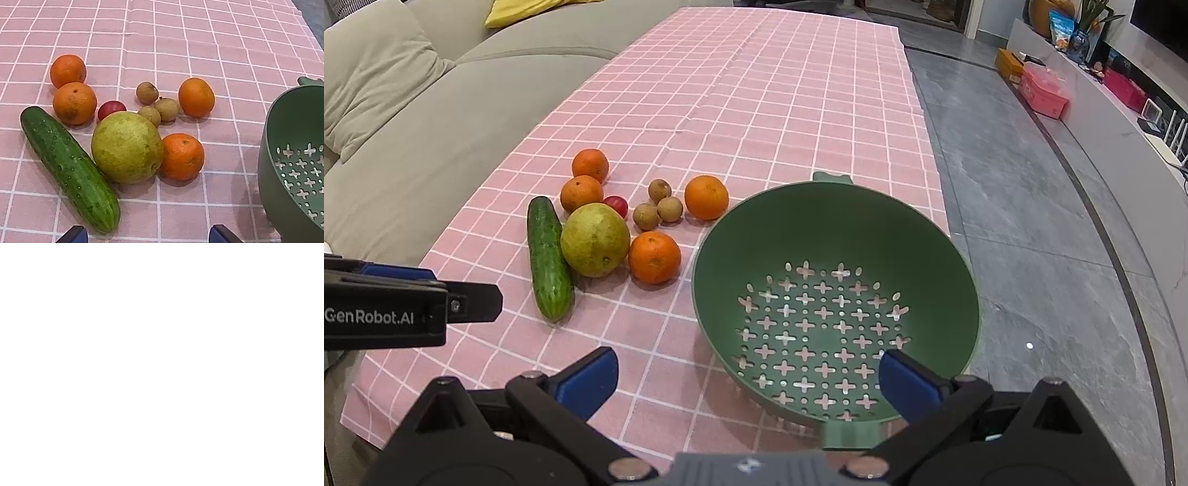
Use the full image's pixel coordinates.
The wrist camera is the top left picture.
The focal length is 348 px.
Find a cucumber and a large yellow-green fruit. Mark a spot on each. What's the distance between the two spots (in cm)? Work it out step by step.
Cucumber: pixel (70, 169), depth ≈ 29.9 cm
Large yellow-green fruit: pixel (127, 146), depth ≈ 29.3 cm
Gap in the image plane ≈ 5.4 cm
Depth gap = 29.9 - 29.3 = 0.6 cm
Distance = √(gap in the image plane² + depth gap²) = √(5.4² + 0.6²) = 5.4 cm
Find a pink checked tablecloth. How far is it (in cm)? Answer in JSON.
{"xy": [146, 3], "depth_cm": 56.3}
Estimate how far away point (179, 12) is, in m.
0.557
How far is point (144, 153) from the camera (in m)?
0.294
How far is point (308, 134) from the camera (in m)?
0.376
